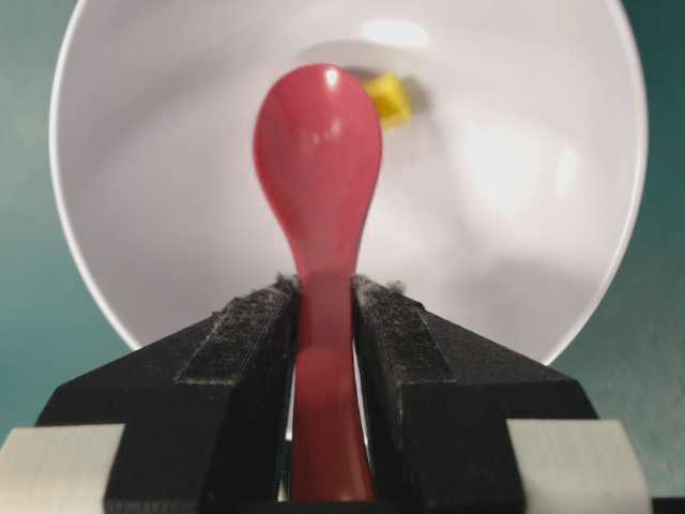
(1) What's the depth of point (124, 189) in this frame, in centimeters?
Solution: 20.5 cm.
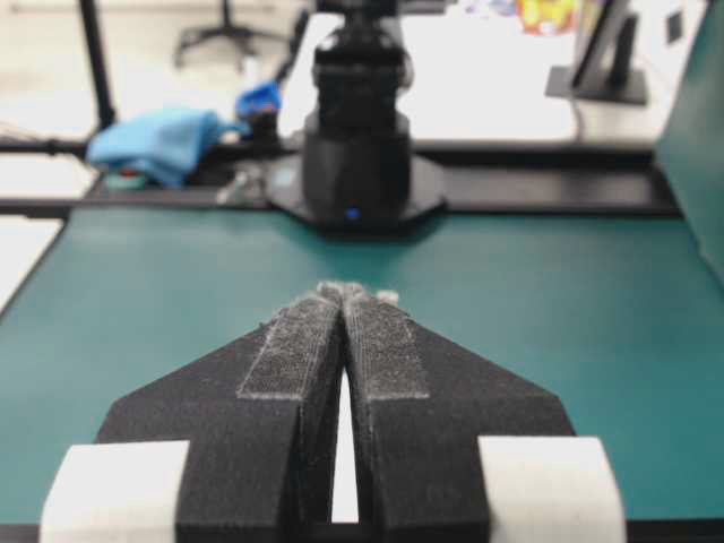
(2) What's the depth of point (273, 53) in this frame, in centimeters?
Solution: 297.0 cm.
